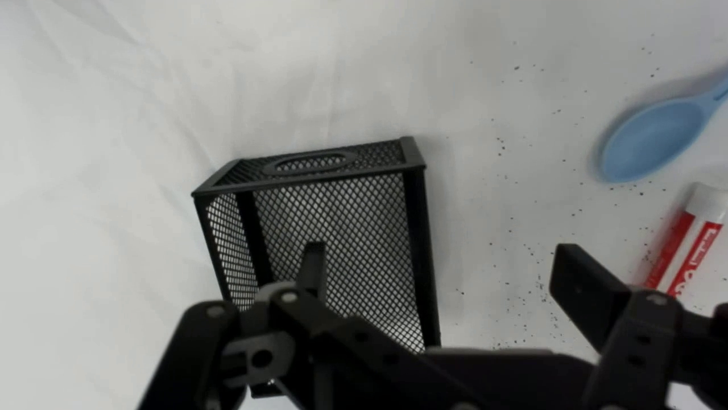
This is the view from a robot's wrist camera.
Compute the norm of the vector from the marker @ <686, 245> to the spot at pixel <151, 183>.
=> 29.7 centimeters
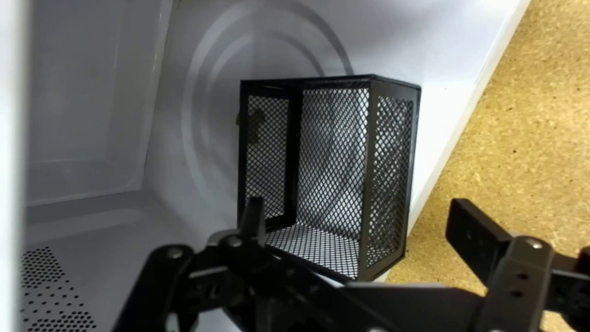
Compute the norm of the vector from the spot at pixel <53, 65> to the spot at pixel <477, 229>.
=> 40.6 centimeters
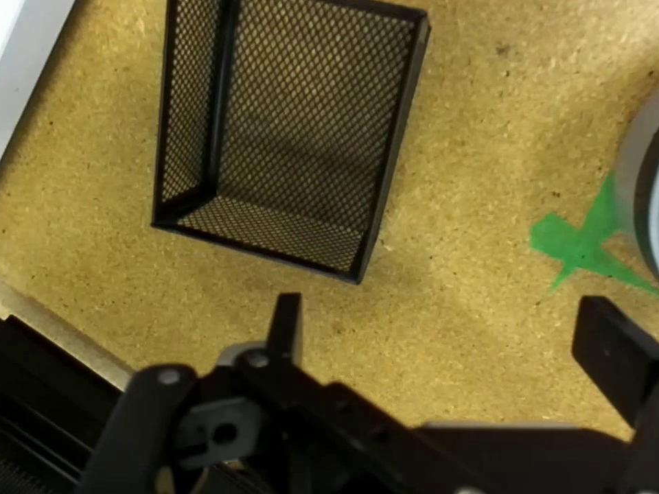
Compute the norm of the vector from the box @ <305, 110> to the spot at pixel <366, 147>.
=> 3.6 centimeters
